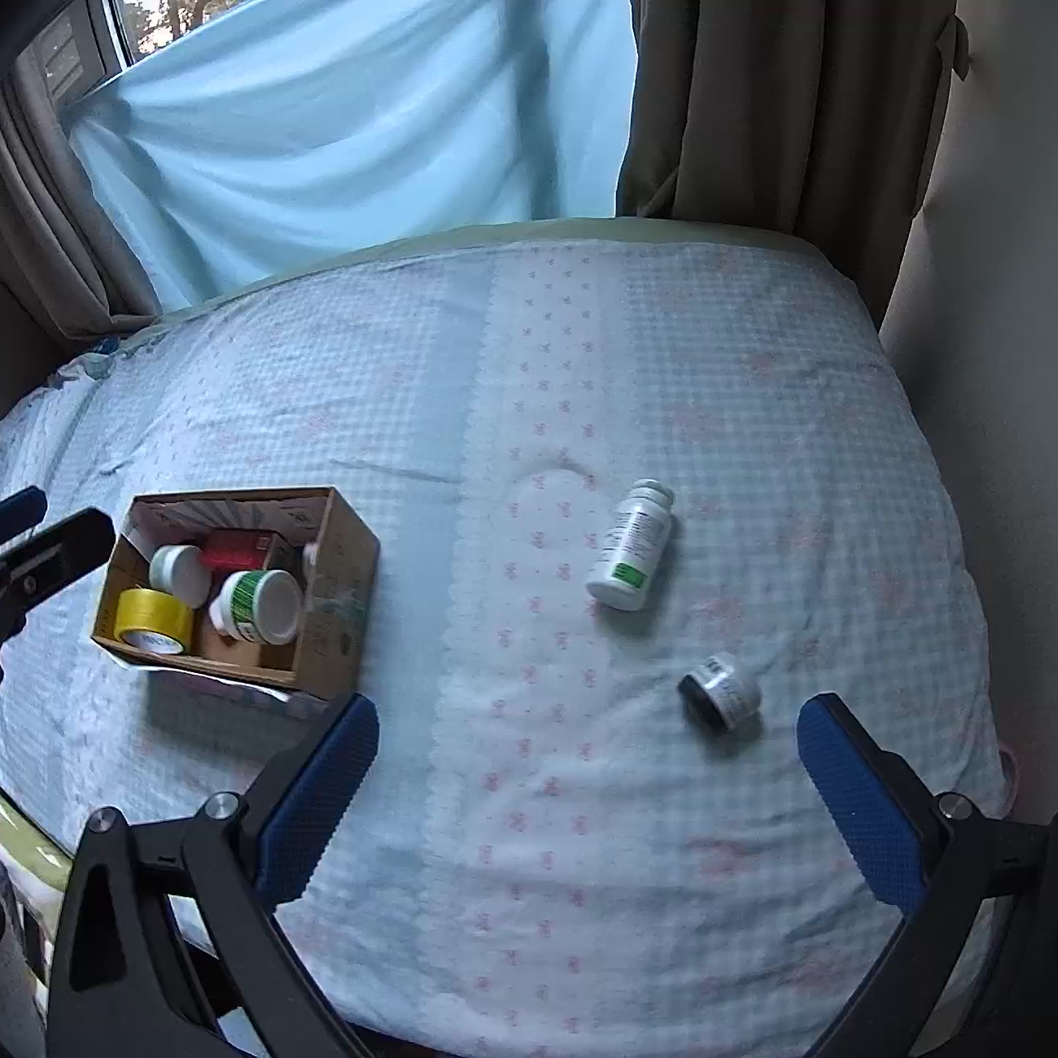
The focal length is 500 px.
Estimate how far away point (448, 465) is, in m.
0.47
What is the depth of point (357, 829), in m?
0.34
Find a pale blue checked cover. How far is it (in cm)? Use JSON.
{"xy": [553, 868], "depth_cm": 31.8}
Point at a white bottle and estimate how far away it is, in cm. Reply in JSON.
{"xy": [621, 574], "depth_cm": 37.3}
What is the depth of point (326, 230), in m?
0.81
